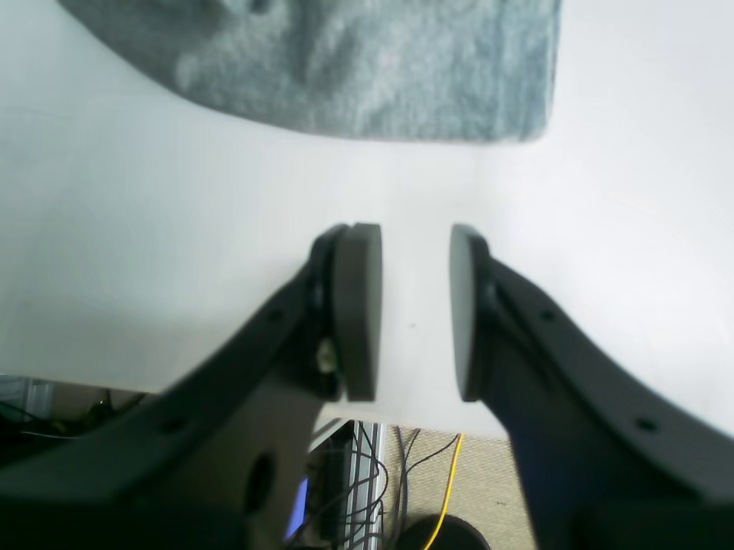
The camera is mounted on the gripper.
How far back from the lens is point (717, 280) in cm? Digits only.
13
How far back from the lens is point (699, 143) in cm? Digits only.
14
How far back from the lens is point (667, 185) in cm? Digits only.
14
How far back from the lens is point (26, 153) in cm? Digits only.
20
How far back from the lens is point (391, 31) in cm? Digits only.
16
